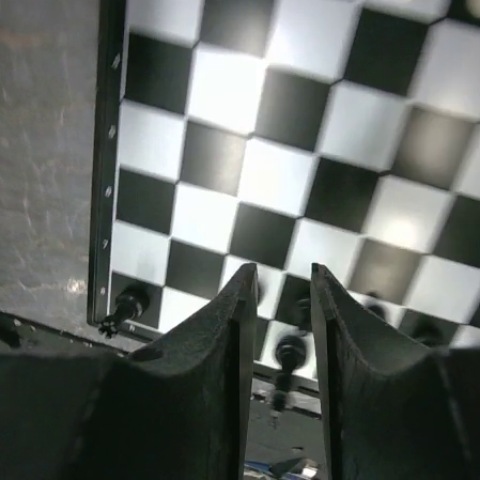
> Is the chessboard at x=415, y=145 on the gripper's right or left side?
Right.
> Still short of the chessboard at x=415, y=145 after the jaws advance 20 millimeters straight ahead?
Yep.
